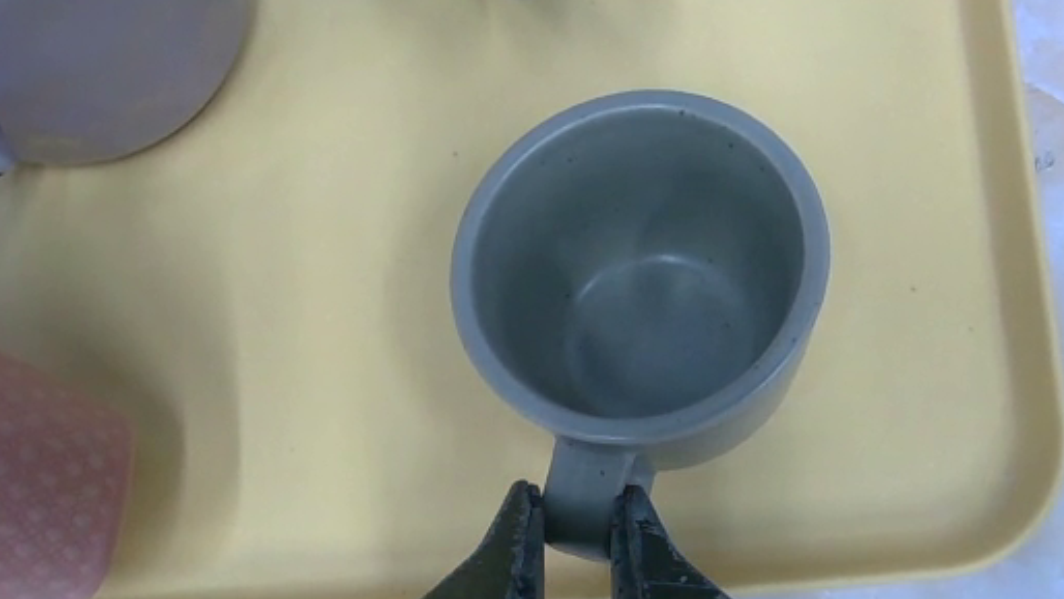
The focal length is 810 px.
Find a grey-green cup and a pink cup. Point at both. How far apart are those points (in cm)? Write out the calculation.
Grey-green cup: at (644, 247), depth: about 17.0 cm
Pink cup: at (19, 463), depth: about 14.1 cm
Offset in the image plane: about 12.1 cm
Depth offset = 17.0 - 14.1 = 2.9 cm
Distance = sqrt(offset in the image plane^2 + depth offset^2) = sqrt(12.1^2 + 2.9^2) = 12.4 cm
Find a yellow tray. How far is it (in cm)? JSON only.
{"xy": [234, 282], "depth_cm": 19.3}
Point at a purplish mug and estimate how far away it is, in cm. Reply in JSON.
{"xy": [75, 30], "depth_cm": 14.7}
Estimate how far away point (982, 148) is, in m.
0.204
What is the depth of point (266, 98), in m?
0.198
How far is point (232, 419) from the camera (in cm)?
19.0
